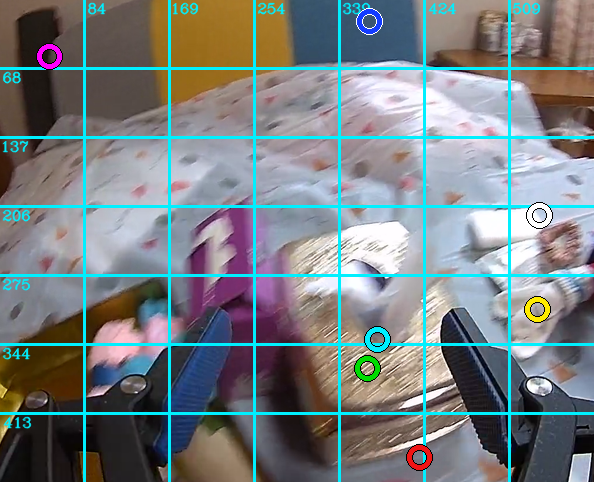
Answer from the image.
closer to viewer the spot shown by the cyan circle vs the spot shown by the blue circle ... The spot shown by the cyan circle
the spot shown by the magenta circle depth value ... 83.1 centimetres
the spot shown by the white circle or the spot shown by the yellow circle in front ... The spot shown by the yellow circle
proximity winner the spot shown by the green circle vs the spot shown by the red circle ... The spot shown by the green circle
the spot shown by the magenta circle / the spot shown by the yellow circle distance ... 132.8 centimetres
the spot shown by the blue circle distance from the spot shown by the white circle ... 72.3 centimetres
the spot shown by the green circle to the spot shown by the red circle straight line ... 11.3 centimetres
